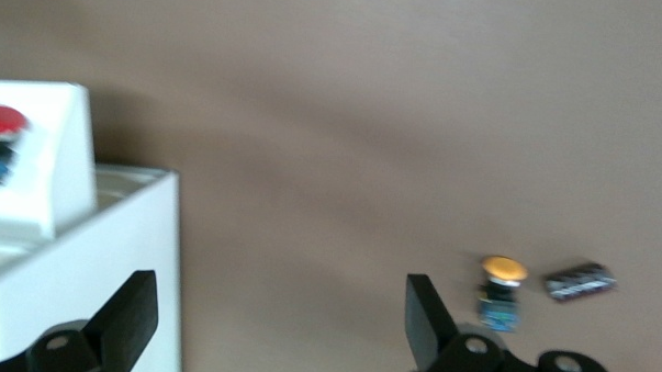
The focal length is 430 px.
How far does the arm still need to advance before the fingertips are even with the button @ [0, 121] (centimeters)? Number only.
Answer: 21.8
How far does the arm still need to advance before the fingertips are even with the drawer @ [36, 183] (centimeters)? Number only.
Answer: 21.9
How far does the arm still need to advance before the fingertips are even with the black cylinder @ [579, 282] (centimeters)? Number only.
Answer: 28.8
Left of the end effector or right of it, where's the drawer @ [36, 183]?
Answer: left
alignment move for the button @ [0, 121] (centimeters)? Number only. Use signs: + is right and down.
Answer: (-26.4, -4.3)
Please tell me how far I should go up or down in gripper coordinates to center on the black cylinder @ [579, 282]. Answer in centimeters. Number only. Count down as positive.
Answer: 14.5
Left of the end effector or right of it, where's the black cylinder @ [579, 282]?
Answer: right
